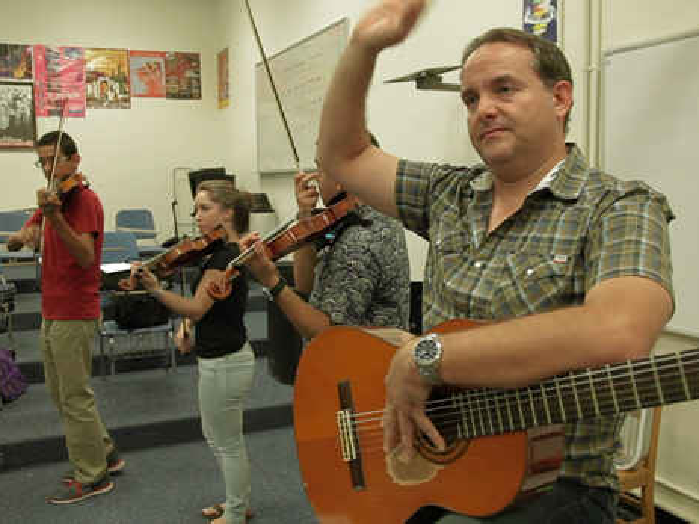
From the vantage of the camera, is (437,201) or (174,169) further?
(174,169)

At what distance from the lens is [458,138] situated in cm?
407

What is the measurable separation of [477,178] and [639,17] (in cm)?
184

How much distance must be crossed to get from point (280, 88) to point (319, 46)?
3.70 ft

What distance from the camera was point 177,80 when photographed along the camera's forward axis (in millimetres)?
9236

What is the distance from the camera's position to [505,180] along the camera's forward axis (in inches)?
50.7

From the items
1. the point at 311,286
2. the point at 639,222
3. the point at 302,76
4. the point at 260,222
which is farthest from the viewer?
the point at 260,222

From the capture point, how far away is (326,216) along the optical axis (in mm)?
2389

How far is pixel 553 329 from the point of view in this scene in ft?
3.03

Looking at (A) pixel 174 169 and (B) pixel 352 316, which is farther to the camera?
(A) pixel 174 169

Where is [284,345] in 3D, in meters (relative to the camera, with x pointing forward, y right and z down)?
(4.71, -0.47, 0.60)

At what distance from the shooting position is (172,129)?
9.28m

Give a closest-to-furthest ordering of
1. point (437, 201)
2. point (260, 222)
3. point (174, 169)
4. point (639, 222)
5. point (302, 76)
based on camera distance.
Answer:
point (639, 222) < point (437, 201) < point (302, 76) < point (260, 222) < point (174, 169)

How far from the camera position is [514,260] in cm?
119

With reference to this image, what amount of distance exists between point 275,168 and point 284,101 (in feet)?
2.46

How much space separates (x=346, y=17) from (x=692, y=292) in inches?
156

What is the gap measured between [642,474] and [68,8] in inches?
349

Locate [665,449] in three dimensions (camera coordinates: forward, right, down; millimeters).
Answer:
(2756, 1348, 800)

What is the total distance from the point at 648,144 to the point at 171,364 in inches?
156

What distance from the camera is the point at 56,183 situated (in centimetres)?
320

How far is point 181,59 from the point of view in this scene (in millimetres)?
9220

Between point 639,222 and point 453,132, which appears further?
point 453,132

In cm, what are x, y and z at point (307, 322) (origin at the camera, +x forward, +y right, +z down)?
(224, -15, 21)
